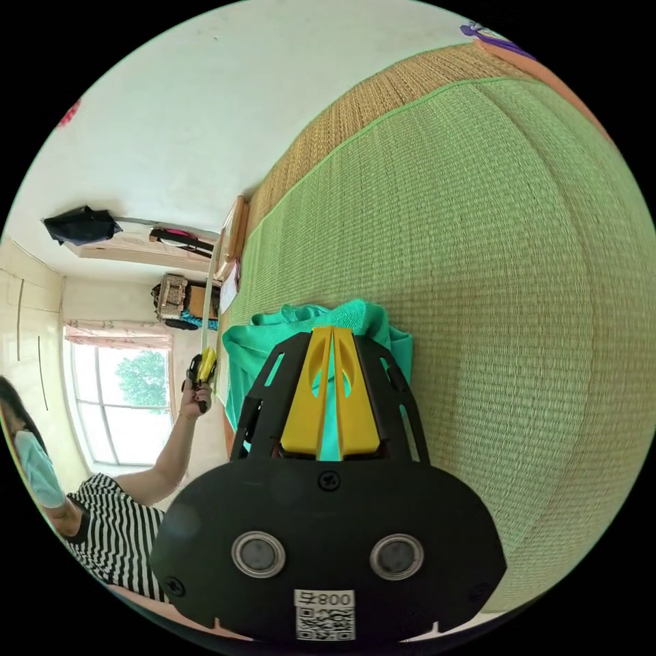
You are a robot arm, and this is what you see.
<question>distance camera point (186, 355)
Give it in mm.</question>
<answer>2702 millimetres</answer>
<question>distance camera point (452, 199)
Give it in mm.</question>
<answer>155 millimetres</answer>
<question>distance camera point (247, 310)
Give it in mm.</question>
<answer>647 millimetres</answer>
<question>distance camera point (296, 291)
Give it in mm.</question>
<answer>388 millimetres</answer>
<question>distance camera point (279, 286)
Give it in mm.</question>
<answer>451 millimetres</answer>
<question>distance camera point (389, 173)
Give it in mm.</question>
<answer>216 millimetres</answer>
